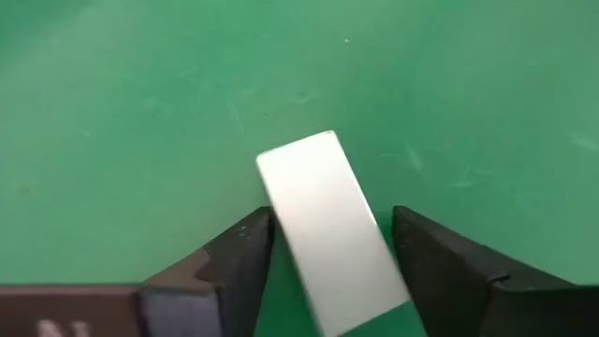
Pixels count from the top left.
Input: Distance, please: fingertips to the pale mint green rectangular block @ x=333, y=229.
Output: 1.4 cm
